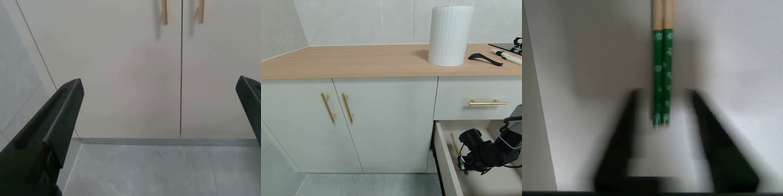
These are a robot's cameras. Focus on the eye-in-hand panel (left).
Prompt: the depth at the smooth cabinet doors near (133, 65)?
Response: 59.5 centimetres

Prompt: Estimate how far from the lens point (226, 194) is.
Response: 68.4 centimetres

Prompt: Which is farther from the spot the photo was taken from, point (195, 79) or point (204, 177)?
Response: Point (204, 177)

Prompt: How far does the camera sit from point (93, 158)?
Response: 89.5 centimetres

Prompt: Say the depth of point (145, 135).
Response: 78.5 centimetres

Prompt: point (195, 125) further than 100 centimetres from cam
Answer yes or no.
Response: No

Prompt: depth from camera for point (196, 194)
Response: 70.5 centimetres

